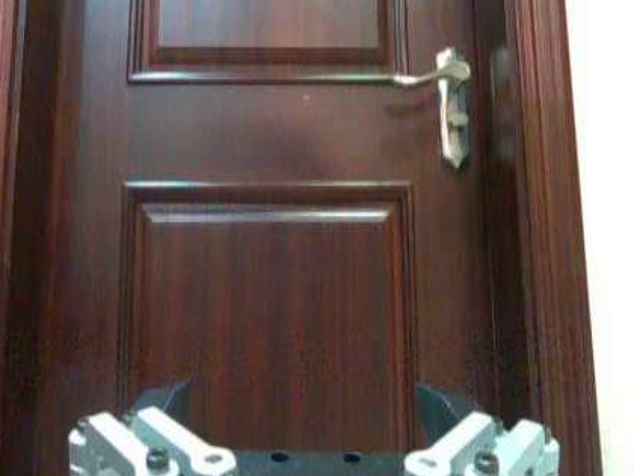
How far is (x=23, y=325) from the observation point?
0.64m

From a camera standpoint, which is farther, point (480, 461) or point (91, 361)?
point (91, 361)

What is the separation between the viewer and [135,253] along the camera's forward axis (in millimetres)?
714

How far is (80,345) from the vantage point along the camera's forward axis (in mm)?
687

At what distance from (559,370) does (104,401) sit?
606 millimetres

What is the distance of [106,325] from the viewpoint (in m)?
0.69

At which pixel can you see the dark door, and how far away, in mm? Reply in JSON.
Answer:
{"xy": [273, 245], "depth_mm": 736}

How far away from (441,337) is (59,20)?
69.2 cm

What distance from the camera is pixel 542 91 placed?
682mm

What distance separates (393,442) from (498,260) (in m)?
0.25

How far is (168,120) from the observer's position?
2.444 feet

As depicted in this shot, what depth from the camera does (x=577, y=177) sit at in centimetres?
66.2

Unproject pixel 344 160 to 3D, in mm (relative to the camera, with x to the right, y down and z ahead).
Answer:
(41, -89, 761)

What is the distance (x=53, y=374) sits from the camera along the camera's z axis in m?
0.68

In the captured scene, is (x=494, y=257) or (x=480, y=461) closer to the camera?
(x=480, y=461)

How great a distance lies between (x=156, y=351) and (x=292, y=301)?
206 mm

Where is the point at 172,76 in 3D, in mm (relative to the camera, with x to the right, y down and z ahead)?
(-227, -190, 754)

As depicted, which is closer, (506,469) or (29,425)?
(506,469)
